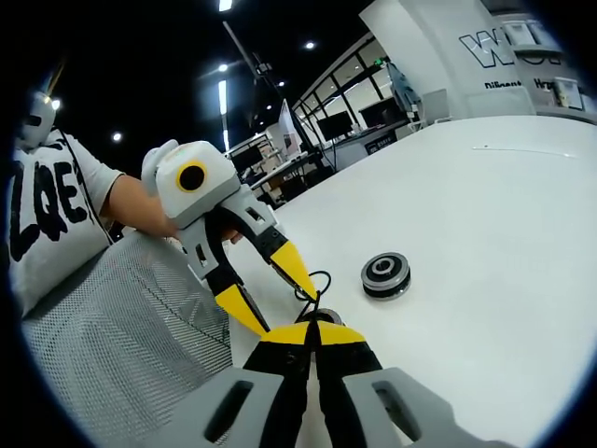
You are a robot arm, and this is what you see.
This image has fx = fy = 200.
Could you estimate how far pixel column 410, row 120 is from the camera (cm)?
Maybe 185.4 cm.
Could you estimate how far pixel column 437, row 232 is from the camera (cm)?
Maybe 17.8 cm.
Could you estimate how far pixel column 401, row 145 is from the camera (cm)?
Maybe 65.6 cm.
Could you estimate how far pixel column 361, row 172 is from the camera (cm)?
Maybe 55.8 cm.
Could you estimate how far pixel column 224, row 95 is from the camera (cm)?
Maybe 255.4 cm.
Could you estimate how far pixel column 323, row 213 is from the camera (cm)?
Maybe 40.1 cm.
